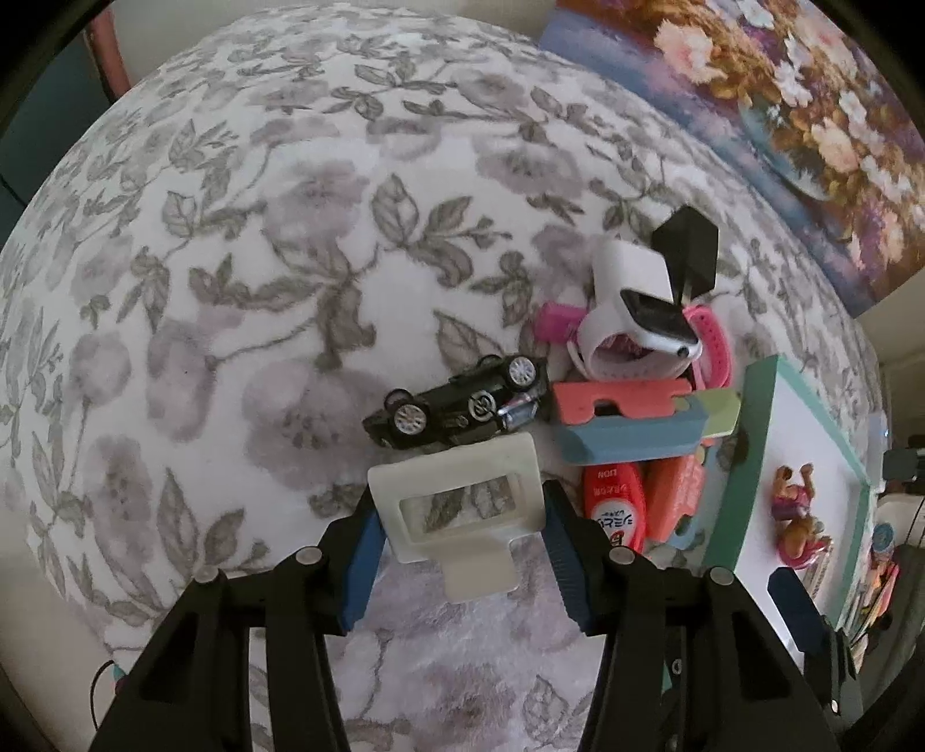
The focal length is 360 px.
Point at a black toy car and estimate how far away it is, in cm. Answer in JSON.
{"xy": [499, 395], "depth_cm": 12.9}
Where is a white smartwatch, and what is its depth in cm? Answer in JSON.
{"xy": [637, 306], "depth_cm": 13.4}
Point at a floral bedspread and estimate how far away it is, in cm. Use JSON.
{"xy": [329, 207], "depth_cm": 16.5}
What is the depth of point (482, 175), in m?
0.18
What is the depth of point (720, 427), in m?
0.13
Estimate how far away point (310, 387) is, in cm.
14.7
